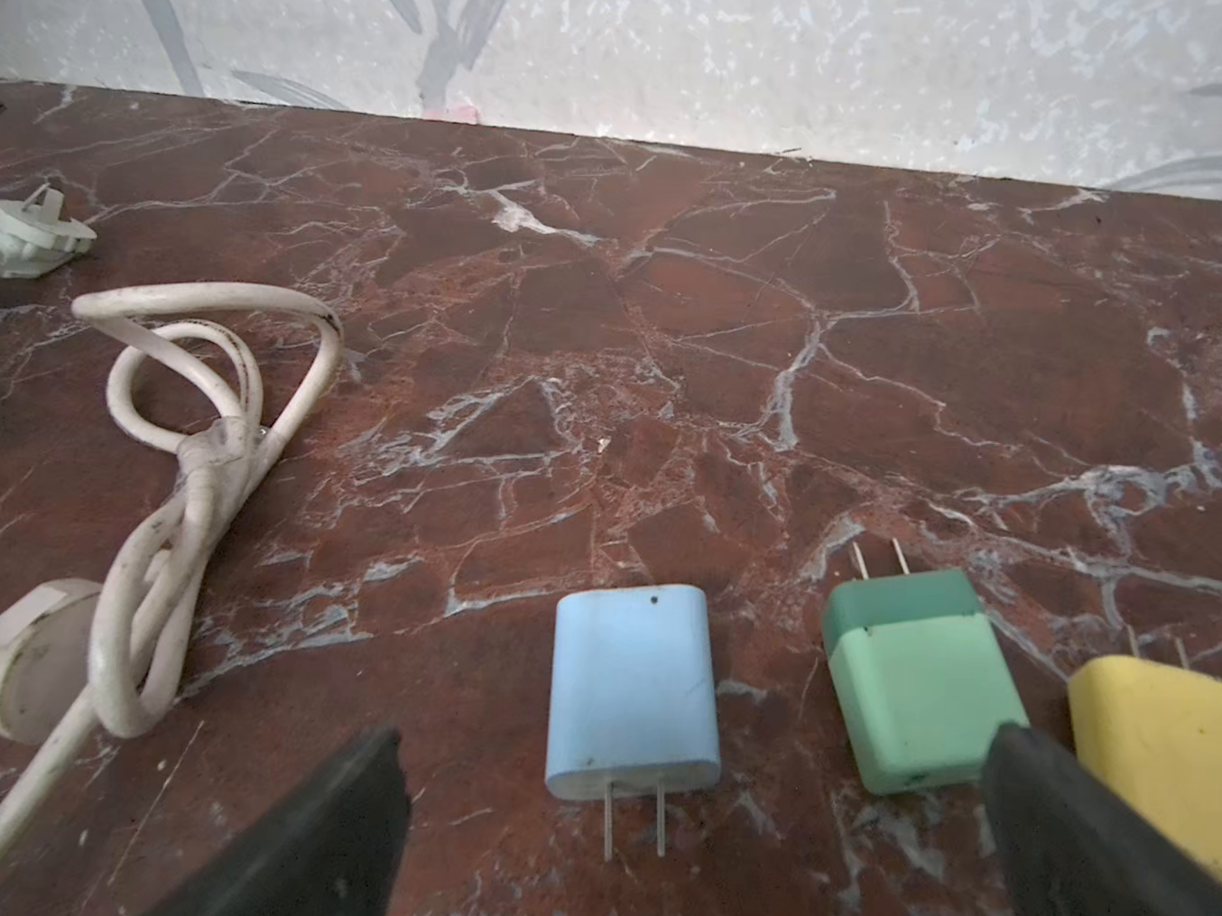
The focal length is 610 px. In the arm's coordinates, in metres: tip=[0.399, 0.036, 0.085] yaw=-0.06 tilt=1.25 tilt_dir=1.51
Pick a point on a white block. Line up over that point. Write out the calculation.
White block: pixel (634, 735)
Where the gripper would land: (698, 866)
Error right in the image ≈ -0.015 m
Error up in the image ≈ 0.019 m
Image right, in the arm's axes = (cos(yaw), sin(yaw)) = (cos(-0.06), sin(-0.06)) = (0.998, -0.060)
Image up, in the arm's axes = (-sin(yaw), cos(yaw)) = (0.060, 0.998)
Move = error right × image right + error up × image up = -0.015 × (0.998, -0.060) + 0.019 × (0.060, 0.998) = (-0.014, 0.020) m
Target = tip + move = (0.399, 0.036) + (-0.014, 0.020) = (0.385, 0.056) m
Distance to move = √((-0.014)² + 0.020²) = 0.024 m
Lined up before the move (within 0.02 m)? 0.024 ≥ 0.02, so no
